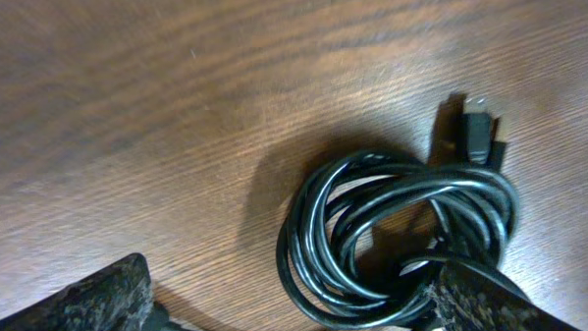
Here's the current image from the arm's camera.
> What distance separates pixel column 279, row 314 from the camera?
approximately 16.8 cm
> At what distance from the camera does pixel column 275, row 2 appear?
approximately 12.8 cm
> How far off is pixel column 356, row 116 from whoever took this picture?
approximately 14.8 cm
